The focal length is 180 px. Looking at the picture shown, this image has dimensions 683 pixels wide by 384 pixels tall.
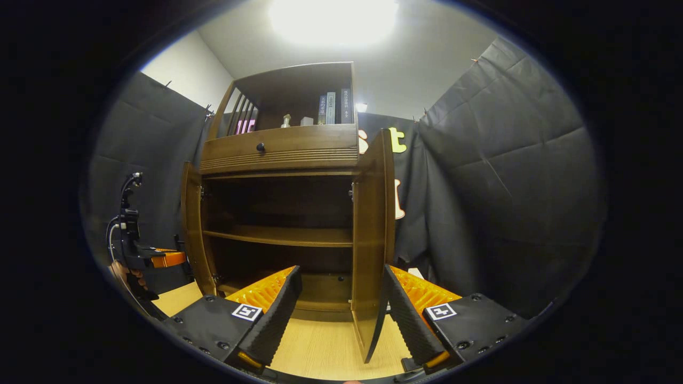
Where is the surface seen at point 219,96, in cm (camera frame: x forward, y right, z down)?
(109.8, -125.1, -113.9)

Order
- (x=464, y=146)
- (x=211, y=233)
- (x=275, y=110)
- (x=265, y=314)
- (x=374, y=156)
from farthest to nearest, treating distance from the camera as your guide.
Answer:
(x=275, y=110), (x=464, y=146), (x=211, y=233), (x=374, y=156), (x=265, y=314)

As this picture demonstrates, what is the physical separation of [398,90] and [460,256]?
153.2cm

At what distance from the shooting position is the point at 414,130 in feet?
4.319

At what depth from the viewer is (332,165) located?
0.451m

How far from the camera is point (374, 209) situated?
225 mm

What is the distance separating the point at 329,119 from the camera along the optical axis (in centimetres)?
60.7

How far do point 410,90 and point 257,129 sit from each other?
1.328 metres

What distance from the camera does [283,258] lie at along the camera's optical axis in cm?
78.1

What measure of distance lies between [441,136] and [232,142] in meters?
1.139

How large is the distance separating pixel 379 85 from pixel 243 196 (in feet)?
4.690

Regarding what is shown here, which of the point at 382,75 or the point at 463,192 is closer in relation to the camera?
the point at 463,192

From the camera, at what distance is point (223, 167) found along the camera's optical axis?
0.449 m

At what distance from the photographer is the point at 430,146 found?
1091 millimetres

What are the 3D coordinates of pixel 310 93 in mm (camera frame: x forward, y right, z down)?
(737, -173, -609)

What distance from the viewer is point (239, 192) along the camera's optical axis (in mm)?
700

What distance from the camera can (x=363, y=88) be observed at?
1.223m

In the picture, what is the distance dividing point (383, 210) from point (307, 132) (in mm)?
398

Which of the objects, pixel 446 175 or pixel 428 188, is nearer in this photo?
pixel 446 175

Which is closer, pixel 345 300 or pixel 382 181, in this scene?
pixel 382 181

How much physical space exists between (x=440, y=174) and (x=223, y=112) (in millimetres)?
1233

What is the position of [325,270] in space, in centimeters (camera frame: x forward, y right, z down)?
(78.3, -8.8, 42.4)

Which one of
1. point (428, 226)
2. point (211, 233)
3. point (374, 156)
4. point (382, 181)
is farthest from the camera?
point (428, 226)
